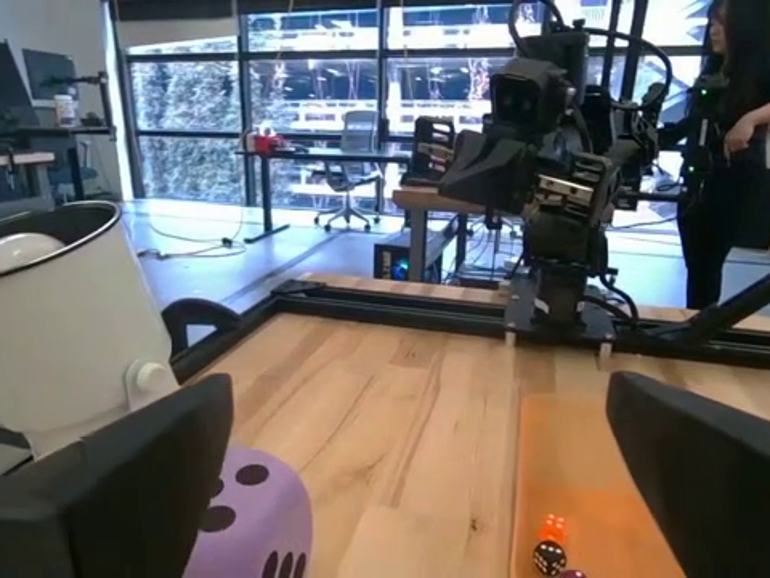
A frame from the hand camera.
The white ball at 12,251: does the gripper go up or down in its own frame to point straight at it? Down.
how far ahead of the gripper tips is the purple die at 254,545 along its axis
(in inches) 3.1 inches.
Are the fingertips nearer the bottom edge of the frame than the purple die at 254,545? No.
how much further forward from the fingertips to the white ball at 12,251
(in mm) 182 millimetres.
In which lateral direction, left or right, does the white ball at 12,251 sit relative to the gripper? Left.
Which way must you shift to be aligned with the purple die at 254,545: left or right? Left.
